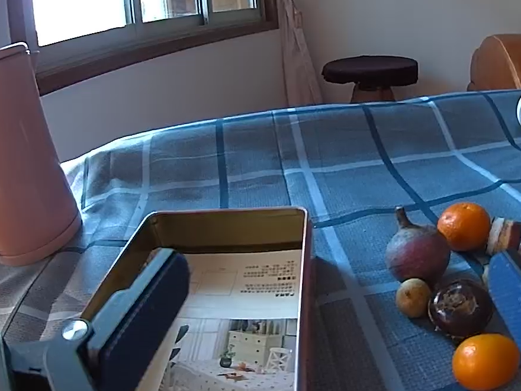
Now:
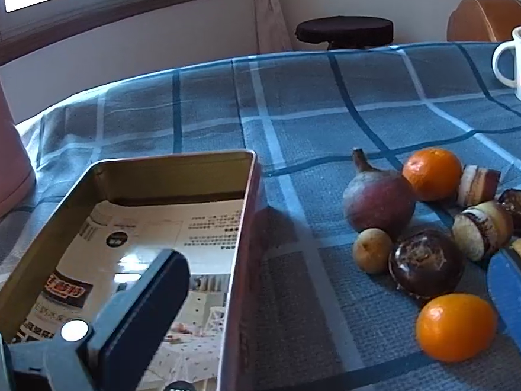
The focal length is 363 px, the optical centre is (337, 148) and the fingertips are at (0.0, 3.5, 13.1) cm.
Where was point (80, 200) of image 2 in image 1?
[138, 247]
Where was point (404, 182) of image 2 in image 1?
[440, 236]
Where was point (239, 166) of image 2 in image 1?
[291, 221]
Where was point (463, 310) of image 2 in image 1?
[492, 347]
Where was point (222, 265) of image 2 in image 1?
[279, 310]
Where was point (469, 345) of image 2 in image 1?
[497, 376]
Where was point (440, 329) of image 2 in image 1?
[473, 364]
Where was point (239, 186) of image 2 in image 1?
[289, 238]
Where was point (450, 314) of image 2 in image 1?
[481, 351]
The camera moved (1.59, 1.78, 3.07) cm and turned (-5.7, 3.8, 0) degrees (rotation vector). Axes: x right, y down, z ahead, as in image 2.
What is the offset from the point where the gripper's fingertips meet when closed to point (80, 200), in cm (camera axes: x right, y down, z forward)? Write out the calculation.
Same point in image 1: (138, 247)
Lens distortion: too large to triangulate
Depth by eye ≈ 23.0 cm
Right of the camera ≈ -20.1 cm
Down from the camera ≈ 4.0 cm
From the fingertips = (right, down, depth) - fingertips = (-20.1, 4.0, 23.0) - (0.0, 3.5, 13.1) = (-20.1, 0.5, 9.9) cm
Is that point where the fingertips would close? no
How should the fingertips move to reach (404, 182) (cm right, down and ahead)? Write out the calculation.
Same point in image 1: (440, 236)
Lens distortion: too large to triangulate
Depth by eye ≈ 23.4 cm
Right of the camera = (x - centre x) × depth / focal length = (404 - 337) × 23.4 / 363 = 4.3 cm
Down from the camera = (y - centre y) × depth / focal length = (182 - 148) × 23.4 / 363 = 2.2 cm
From the fingertips = (right, down, depth) - fingertips = (4.3, 2.2, 23.4) - (0.0, 3.5, 13.1) = (4.3, -1.3, 10.3) cm
Is that point where the fingertips would close? no
